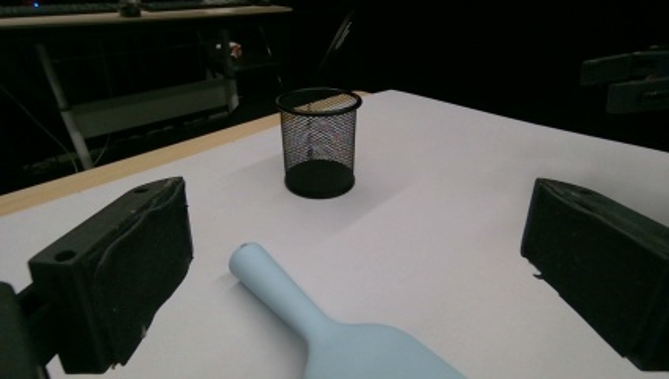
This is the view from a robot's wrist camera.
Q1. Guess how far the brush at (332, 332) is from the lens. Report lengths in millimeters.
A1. Approximately 194 millimeters.

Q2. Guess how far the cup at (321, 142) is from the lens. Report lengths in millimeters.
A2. Approximately 345 millimeters.

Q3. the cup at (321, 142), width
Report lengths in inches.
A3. It's about 3.0 inches across.

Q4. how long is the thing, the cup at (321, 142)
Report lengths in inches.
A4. Around 5.0 inches, longest side.

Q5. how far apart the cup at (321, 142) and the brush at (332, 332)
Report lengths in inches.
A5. approx 7.8 inches

